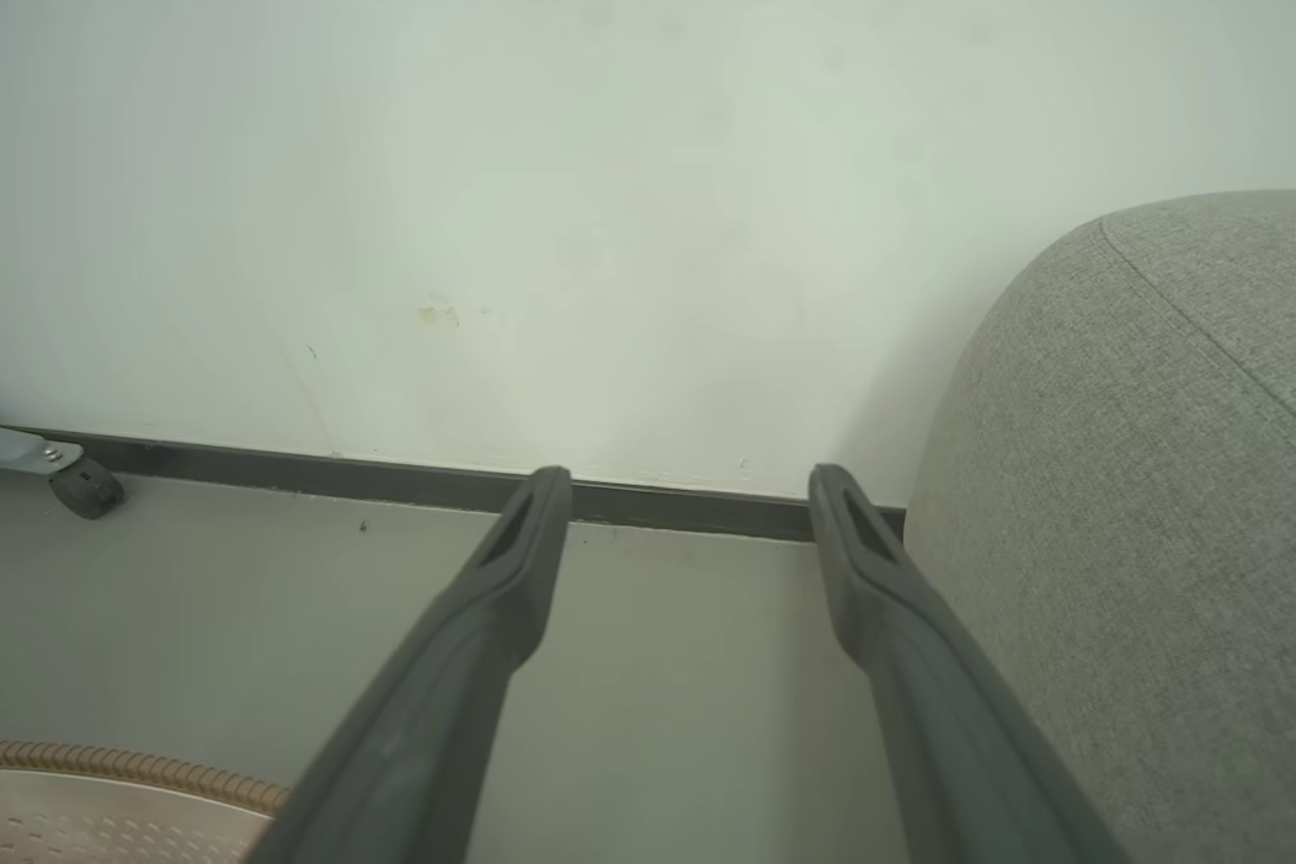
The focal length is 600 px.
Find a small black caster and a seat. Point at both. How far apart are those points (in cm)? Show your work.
Small black caster: at (86, 485), depth ≈ 55.0 cm
Seat: at (1216, 531), depth ≈ 14.4 cm
Difference in the image plane ≈ 72.0 cm
Depth difference = 55.0 − 14.4 = 40.6 cm
Total distance = √(difference in the image plane² + depth difference²) = √(72.0² + 40.6²) = 82.7 cm
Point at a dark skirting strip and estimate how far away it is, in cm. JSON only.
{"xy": [296, 472], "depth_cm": 57.0}
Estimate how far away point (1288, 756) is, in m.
0.112
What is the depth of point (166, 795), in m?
0.250
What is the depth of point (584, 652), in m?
0.447
